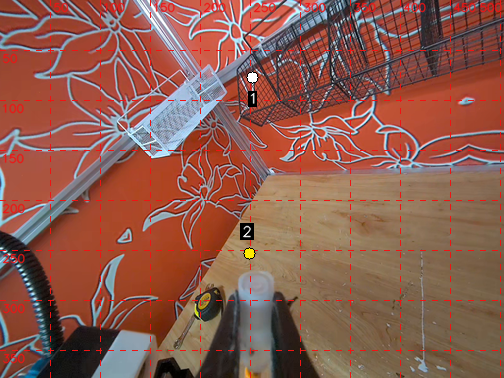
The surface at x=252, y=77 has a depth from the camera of 596mm.
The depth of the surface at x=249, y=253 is 646mm.
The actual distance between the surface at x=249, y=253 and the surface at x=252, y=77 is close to 483mm.
